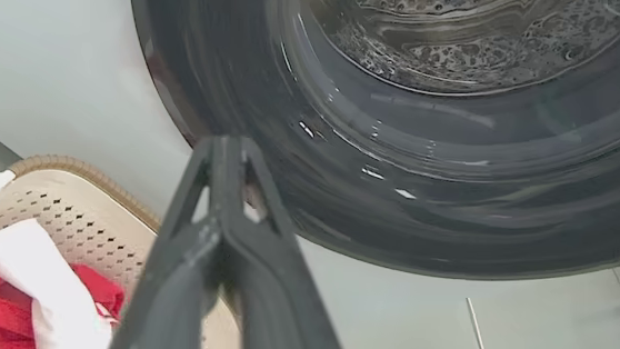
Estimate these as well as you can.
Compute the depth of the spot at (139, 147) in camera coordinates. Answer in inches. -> 19.4
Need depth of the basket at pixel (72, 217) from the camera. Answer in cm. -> 45.2
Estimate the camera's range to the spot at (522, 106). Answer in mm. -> 473
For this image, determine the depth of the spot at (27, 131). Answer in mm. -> 493
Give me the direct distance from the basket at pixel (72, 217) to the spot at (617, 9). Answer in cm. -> 44.7
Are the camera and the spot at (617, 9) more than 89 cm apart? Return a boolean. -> False
